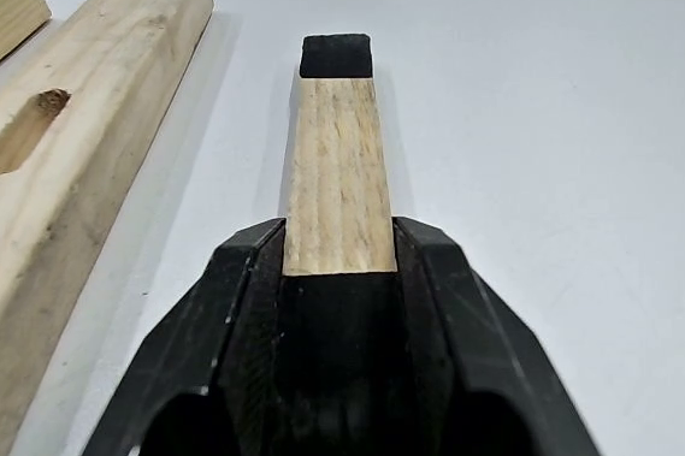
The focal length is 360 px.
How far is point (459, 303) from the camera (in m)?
0.06
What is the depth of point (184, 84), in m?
0.14
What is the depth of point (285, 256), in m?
0.09
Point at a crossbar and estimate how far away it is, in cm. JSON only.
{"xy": [337, 172], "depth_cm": 10.7}
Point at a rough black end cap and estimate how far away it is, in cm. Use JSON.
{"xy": [336, 55], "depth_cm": 14.4}
